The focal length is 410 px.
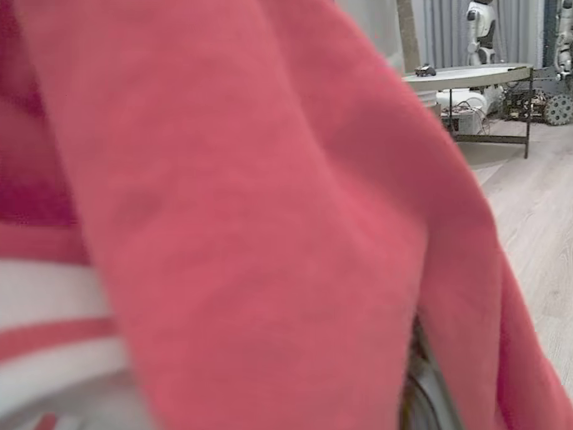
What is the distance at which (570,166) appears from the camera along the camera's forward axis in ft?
5.838

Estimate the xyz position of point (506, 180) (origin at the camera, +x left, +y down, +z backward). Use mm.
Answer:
(-993, -159, -1746)

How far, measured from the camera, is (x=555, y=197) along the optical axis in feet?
4.872

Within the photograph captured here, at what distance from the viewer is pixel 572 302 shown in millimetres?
904

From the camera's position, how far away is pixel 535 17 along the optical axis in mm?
2908

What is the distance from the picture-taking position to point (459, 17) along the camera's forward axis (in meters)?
3.129

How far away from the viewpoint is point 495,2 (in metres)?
2.873

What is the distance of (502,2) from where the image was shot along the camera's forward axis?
9.783 feet

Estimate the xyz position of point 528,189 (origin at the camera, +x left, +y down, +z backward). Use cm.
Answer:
(-101.4, -10.9, -160.4)

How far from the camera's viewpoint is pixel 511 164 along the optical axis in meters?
1.937

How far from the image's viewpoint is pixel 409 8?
2.621 metres

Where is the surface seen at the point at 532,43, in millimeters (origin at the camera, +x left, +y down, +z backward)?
(-1893, -1341, -2966)
